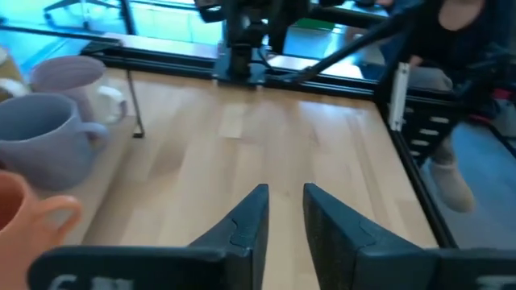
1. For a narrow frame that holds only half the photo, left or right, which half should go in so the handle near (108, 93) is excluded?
right
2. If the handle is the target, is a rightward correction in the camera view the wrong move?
yes
